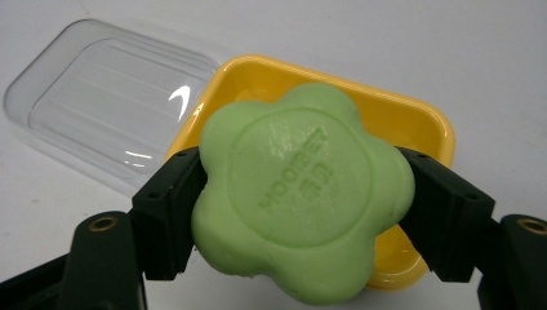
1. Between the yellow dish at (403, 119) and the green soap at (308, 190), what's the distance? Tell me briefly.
roughly 10.4 cm
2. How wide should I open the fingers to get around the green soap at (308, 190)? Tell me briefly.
5.7 cm, roughly.
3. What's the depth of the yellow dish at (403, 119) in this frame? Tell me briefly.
It's roughly 14.8 cm from the lens.
